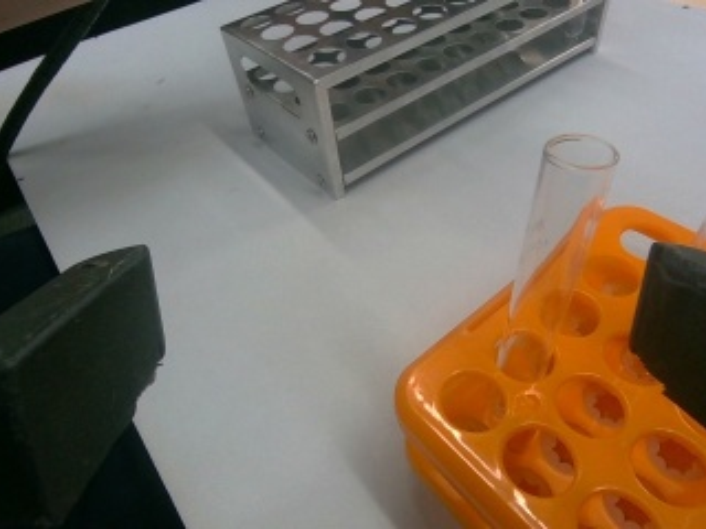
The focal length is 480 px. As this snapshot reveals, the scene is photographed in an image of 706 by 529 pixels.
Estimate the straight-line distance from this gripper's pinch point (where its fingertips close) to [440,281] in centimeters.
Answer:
11.9

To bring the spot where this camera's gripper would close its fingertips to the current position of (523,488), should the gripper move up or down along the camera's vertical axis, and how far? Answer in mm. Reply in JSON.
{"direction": "down", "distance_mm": 49}

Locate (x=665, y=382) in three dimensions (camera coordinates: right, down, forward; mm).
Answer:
(52, 20, 79)

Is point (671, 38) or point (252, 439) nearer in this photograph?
point (252, 439)

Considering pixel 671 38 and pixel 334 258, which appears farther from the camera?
pixel 671 38

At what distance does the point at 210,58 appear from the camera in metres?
0.43

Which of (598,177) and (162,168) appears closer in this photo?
(598,177)

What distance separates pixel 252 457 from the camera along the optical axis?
18.1cm

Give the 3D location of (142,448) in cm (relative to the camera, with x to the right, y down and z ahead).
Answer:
(-8.5, 7.4, 19.3)

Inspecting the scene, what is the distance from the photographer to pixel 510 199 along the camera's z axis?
0.849 ft

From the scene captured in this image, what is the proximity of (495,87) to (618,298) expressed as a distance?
8.05 inches

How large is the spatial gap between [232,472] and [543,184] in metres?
0.15

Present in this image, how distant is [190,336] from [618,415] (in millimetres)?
176

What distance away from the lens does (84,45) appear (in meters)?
0.48

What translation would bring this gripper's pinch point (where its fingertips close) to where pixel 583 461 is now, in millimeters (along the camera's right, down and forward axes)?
(48, 41, 7)

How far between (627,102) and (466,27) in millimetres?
118

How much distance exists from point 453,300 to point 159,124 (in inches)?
10.46

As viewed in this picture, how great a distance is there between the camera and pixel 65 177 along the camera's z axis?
0.33m

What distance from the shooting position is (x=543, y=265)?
0.373 feet

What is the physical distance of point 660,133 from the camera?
28.2cm

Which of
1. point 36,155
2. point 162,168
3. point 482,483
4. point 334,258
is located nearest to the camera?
point 482,483

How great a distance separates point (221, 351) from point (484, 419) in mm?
126

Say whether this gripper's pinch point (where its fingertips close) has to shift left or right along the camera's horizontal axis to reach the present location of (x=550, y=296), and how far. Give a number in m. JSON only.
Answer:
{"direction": "right", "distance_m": 0.039}

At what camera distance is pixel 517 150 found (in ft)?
0.94

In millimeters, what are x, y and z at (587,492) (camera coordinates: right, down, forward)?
(57, 56, 115)

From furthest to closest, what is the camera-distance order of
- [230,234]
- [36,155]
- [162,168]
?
[36,155], [162,168], [230,234]

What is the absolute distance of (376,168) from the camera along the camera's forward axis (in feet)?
0.95
